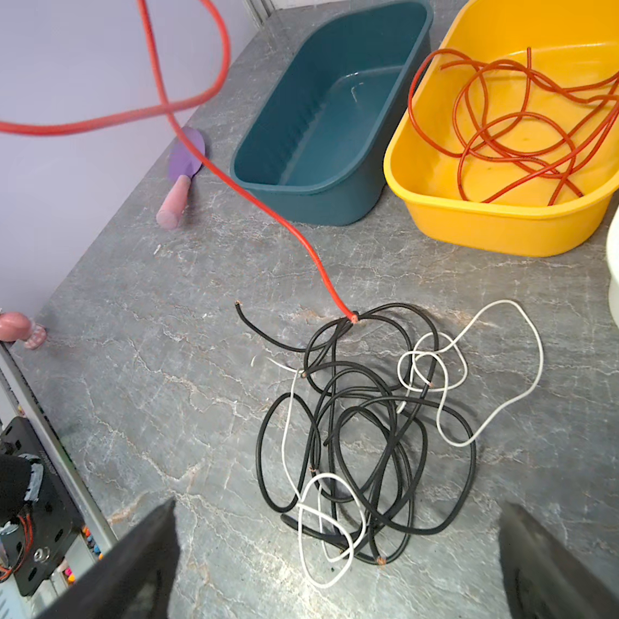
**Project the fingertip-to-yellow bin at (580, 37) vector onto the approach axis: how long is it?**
~341 mm

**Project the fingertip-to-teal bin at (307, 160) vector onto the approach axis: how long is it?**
~409 mm

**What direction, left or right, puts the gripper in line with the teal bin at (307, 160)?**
Left

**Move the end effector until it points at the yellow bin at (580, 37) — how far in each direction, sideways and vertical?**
225 mm to the right, then 149 mm up

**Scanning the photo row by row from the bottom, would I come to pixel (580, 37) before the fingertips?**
No

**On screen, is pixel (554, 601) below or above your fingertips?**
Below

